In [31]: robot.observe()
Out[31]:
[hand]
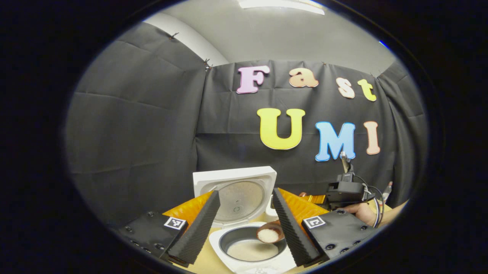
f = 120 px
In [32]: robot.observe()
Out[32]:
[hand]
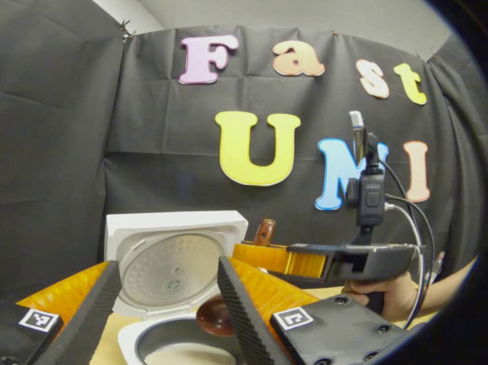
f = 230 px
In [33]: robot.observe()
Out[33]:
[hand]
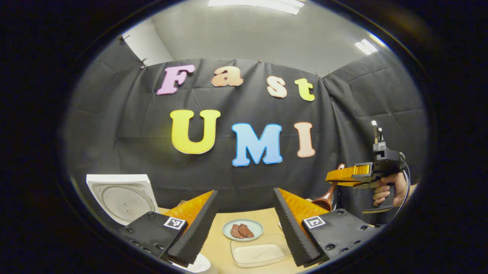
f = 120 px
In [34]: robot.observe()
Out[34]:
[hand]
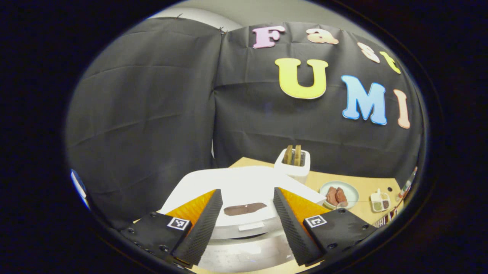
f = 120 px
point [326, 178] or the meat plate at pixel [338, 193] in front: meat plate at pixel [338, 193]
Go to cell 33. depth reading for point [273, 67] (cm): 95.2
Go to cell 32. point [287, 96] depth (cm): 94.9
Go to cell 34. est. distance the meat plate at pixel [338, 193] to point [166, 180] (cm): 100.2
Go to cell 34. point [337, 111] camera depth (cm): 55.4
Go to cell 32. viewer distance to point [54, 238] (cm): 58.3
